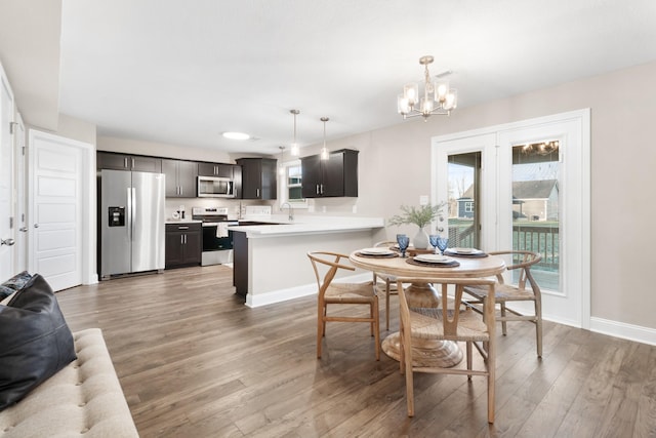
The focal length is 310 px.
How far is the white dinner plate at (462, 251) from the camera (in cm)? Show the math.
Edge pixels: (445, 251), (484, 252)
True size ≈ 29.7 cm
Apparent size = sqrt((484 - 445)^2 + (252 - 251)^2) = 39 px
Distance = focal length * true size / apparent size = 310 * 29.7 / 39 = 236.1 cm
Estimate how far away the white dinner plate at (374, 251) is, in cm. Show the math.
Edge pixels: (358, 252), (394, 252)
True size ≈ 28.4 cm
Apparent size = 394 - 358 = 36 px
Distance = focal length * true size / apparent size = 310 * 28.4 / 36 = 244.6 cm
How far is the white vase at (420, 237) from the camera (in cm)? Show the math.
Edge pixels: (420, 228), (420, 249)
True size ≈ 17.6 cm
Apparent size = 249 - 228 = 21 px
Distance = focal length * true size / apparent size = 310 * 17.6 / 21 = 259.8 cm
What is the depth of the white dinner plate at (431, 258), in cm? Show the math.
Edge pixels: (413, 259), (452, 259)
True size ≈ 26.5 cm
Apparent size = 452 - 413 = 39 px
Distance = focal length * true size / apparent size = 310 * 26.5 / 39 = 210.6 cm
